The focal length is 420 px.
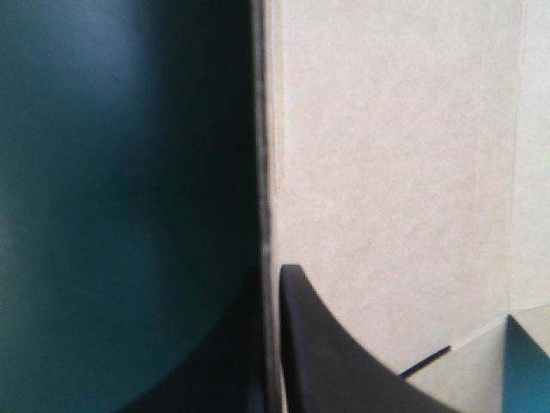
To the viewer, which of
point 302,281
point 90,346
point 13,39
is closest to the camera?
point 302,281

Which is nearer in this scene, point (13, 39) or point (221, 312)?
point (13, 39)

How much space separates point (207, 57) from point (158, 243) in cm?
8.9

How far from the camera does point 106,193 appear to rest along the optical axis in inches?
7.44

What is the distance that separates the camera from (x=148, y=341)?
21.0cm

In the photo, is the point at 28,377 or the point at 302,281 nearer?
the point at 302,281

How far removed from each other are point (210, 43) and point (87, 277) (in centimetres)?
11.9

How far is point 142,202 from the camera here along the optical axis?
194 millimetres

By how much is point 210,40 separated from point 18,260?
126 millimetres

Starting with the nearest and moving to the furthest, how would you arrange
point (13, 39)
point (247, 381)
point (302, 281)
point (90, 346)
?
point (247, 381) → point (302, 281) → point (13, 39) → point (90, 346)

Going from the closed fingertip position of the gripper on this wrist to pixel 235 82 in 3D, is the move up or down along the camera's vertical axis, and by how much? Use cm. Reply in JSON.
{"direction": "up", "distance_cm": 7.9}

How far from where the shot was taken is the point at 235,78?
0.197 meters

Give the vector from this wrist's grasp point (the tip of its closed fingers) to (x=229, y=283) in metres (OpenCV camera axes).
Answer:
(-0.023, 0.019, 0.097)

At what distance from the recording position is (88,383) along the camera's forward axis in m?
0.205

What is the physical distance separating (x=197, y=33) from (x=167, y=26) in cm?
1.3

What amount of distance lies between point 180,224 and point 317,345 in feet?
0.445

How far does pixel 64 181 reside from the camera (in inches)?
7.19

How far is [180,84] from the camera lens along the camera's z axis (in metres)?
0.189

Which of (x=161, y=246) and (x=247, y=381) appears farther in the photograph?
(x=161, y=246)

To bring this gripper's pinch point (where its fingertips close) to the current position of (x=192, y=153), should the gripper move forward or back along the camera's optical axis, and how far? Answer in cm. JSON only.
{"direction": "forward", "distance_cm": 7.7}

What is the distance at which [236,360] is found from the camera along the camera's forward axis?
0.073 meters

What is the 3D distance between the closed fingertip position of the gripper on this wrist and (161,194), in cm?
9.7

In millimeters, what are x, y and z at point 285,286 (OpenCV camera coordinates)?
(3, 24, 101)

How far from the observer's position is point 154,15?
0.180m

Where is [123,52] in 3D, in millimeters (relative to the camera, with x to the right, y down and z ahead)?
(-62, -55, 179)

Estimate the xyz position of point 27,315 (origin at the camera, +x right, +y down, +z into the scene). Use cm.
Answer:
(-10.8, 5.7, 19.0)
